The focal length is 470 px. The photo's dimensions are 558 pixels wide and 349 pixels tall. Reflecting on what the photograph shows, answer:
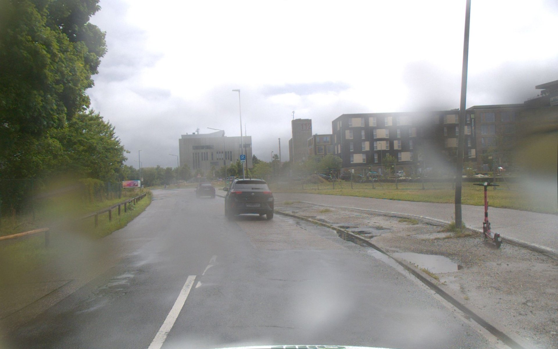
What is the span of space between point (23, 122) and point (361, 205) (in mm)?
14417

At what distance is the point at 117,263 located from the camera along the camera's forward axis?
892 centimetres

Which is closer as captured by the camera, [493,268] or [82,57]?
[493,268]

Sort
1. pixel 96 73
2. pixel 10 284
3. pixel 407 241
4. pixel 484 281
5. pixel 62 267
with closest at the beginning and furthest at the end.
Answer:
pixel 484 281 < pixel 10 284 < pixel 62 267 < pixel 407 241 < pixel 96 73

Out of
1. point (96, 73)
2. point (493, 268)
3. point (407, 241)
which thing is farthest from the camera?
point (96, 73)

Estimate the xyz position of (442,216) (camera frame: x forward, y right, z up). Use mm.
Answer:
(14690, 4980, -1331)

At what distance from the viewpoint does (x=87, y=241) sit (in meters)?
12.8

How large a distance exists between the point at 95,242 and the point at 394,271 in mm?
8884

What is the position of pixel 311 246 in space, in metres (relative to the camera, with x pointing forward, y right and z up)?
(10.75, 0.64, -1.64)

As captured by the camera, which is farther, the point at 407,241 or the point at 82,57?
the point at 82,57

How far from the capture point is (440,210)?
1624 centimetres

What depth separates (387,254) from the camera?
9.64m

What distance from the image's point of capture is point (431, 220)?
14322mm

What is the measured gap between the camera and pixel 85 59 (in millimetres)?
19266

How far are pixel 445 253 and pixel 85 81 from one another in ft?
41.7

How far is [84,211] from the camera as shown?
26.5 meters

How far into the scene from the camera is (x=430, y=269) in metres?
7.47

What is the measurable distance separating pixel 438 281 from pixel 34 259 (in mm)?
7704

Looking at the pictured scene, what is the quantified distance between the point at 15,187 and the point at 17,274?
21.6m

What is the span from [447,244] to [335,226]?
4678mm

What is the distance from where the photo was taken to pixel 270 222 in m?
17.3

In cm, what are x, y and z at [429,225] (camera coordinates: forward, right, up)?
(1363, 424, -148)
